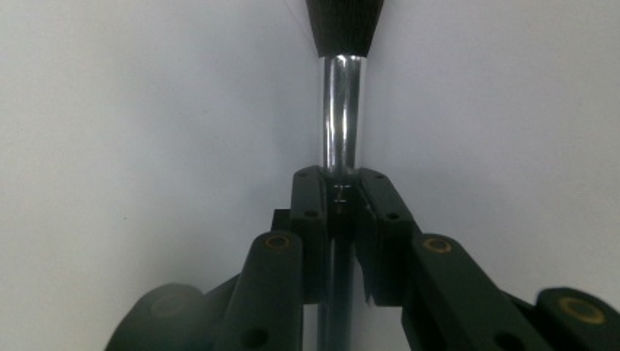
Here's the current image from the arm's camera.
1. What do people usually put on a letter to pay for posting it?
A postage stamp
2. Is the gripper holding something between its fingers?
Yes, it is.
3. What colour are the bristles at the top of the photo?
Black or very dark brown
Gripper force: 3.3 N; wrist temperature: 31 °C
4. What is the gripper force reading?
The gripper force reading is 3.3 N.
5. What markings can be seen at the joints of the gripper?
There are small round ring shapes, some with a brassy tint.
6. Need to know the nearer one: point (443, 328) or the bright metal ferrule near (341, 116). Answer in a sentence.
Of the bright metal ferrule near (341, 116) and point (443, 328), the one nearer the lens is point (443, 328).
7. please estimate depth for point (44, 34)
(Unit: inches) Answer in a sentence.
Relative to the camera, point (44, 34) sits at a depth of 4.3 inches.
